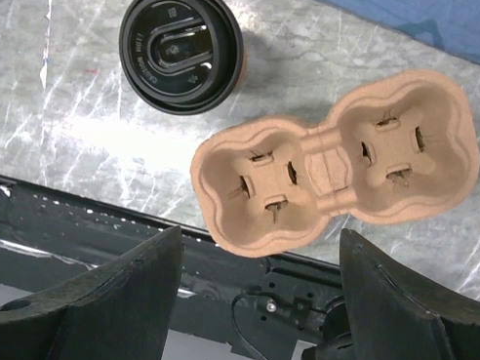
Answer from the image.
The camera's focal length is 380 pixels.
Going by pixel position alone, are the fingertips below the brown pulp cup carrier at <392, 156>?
yes
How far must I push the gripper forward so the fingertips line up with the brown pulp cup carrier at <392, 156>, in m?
0.148
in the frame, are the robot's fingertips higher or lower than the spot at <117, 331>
higher
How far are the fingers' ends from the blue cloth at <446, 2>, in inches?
11.3
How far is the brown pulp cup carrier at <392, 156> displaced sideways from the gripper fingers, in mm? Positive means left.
-105
